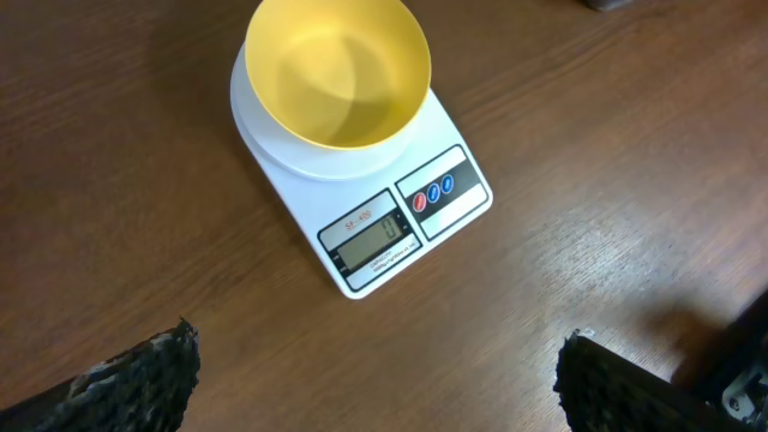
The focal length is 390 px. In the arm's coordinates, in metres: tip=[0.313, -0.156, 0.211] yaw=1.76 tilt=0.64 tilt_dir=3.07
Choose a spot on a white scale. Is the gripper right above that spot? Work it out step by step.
White scale: at (396, 228)
Spot straight below the gripper: (330, 300)
Offset right in the picture ≈ 0.050 m
Offset up in the picture ≈ 0.058 m
Picture right, in the arm's axes = (cos(yaw), sin(yaw)) = (cos(1.76), sin(1.76)) = (-0.188, 0.982)
Picture up, in the arm's axes = (-sin(yaw), cos(yaw)) = (-0.982, -0.188)
Move = offset right × picture right + offset up × picture up = 0.050 × (-0.188, 0.982) + 0.058 × (-0.982, -0.188) = (-0.066, 0.038) m
New position = tip + move = (0.313, -0.156) + (-0.066, 0.038) = (0.247, -0.118) m
Distance to move = √((-0.066)² + 0.038²) = 0.076 m
Lined up (within 0.02 m)? 0.076 ≥ 0.02, so no
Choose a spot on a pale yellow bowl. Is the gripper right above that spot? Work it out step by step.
Pale yellow bowl: at (337, 72)
Spot straight below the gripper: (330, 300)
Offset right in the picture ≈ -0.002 m
Offset up in the picture ≈ 0.170 m
Picture right, in the arm's axes = (cos(yaw), sin(yaw)) = (cos(1.76), sin(1.76)) = (-0.188, 0.982)
Picture up, in the arm's axes = (-sin(yaw), cos(yaw)) = (-0.982, -0.188)
Move = offset right × picture right + offset up × picture up = -0.002 × (-0.188, 0.982) + 0.170 × (-0.982, -0.188) = (-0.167, -0.034) m
New position = tip + move = (0.313, -0.156) + (-0.167, -0.034) = (0.146, -0.190) m
Distance to move = √((-0.167)² + (-0.034)²) = 0.170 m
Lined up (within 0.02 m)? 0.170 ≥ 0.02, so no
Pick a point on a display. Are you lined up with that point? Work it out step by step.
Display: at (372, 234)
Spot straight below the gripper: (330, 300)
Offset right in the picture ≈ 0.030 m
Offset up in the picture ≈ 0.052 m
Picture right, in the arm's axes = (cos(yaw), sin(yaw)) = (cos(1.76), sin(1.76)) = (-0.188, 0.982)
Picture up, in the arm's axes = (-sin(yaw), cos(yaw)) = (-0.982, -0.188)
Move = offset right × picture right + offset up × picture up = 0.030 × (-0.188, 0.982) + 0.052 × (-0.982, -0.188) = (-0.057, 0.020) m
New position = tip + move = (0.313, -0.156) + (-0.057, 0.020) = (0.256, -0.136) m
Distance to move = √((-0.057)² + 0.020²) = 0.060 m
Lined up (within 0.02 m)? 0.060 ≥ 0.02, so no
